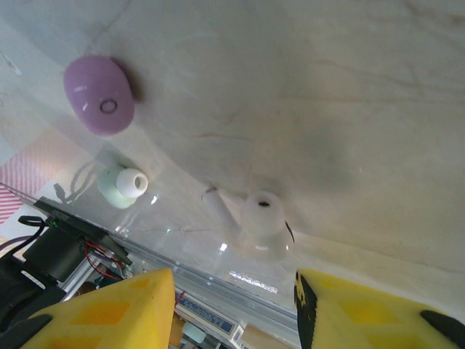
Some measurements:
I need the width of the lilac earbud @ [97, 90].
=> about 1.6 cm
